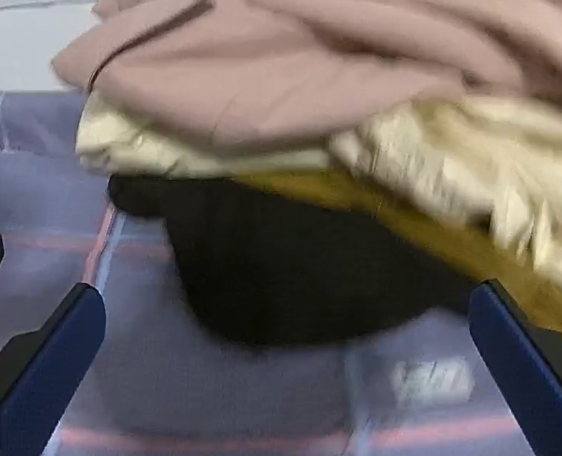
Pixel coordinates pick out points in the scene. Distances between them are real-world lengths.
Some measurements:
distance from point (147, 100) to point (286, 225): 0.112 meters
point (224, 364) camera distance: 0.241 meters
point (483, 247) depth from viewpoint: 0.224 meters
